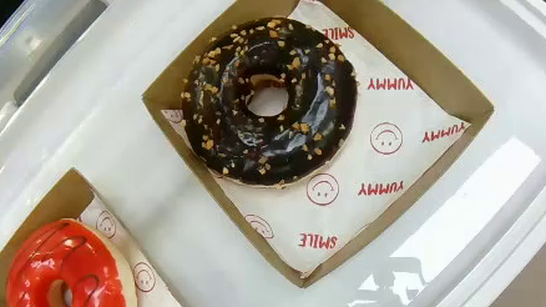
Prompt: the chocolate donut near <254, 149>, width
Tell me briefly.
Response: Close to 92 mm.

